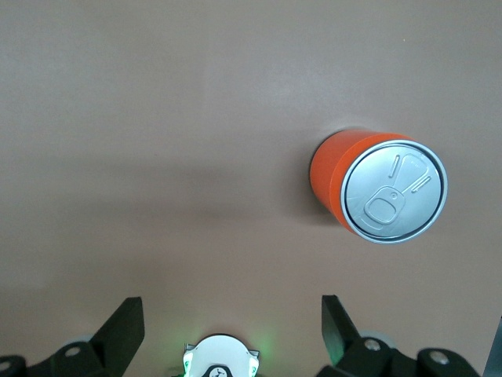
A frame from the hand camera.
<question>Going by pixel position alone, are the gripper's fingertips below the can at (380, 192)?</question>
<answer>Yes.</answer>
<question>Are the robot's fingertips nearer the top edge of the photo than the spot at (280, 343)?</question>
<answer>Yes.</answer>
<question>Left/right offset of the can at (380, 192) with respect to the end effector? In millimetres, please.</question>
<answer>208 mm to the right.</answer>
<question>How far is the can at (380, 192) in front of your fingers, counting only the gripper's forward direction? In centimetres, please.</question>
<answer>30.1 cm more.</answer>
